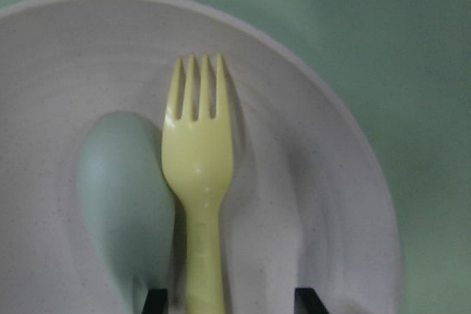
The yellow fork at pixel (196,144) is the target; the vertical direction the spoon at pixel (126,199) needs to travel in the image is up.
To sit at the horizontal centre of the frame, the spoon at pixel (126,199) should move right.
